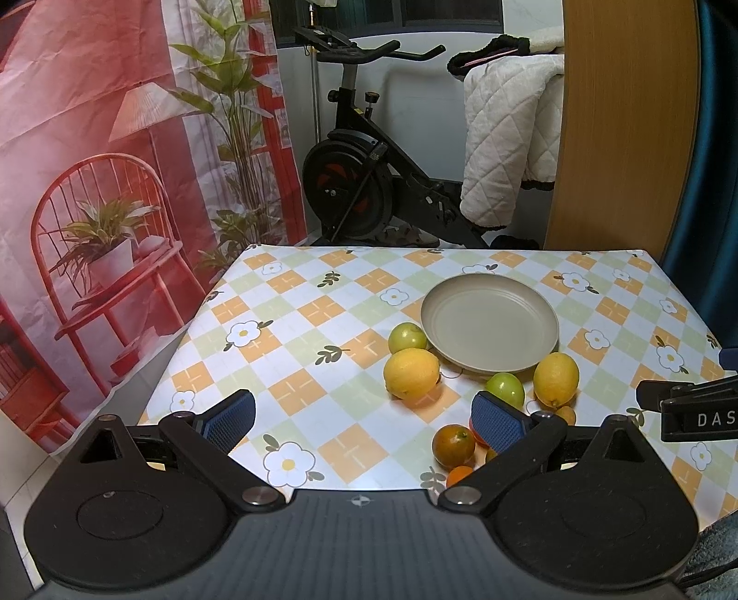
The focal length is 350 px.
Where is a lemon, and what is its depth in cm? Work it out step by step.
Position in the image: (413, 369)
Edges: (383, 374), (439, 374)
Size in pixels = 439 − 383 = 56 px
Physical size ≈ 6.3 cm
Distance = focal length × physical size ÷ size in pixels = 350 × 6.3 ÷ 56 = 39.4 cm
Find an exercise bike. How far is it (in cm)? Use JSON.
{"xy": [354, 195], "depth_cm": 138.3}
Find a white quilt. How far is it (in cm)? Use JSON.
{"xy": [513, 96], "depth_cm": 69.7}
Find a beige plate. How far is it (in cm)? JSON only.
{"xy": [488, 323], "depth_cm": 46.8}
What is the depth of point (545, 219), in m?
1.251
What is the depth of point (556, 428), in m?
0.083
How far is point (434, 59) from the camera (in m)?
1.113
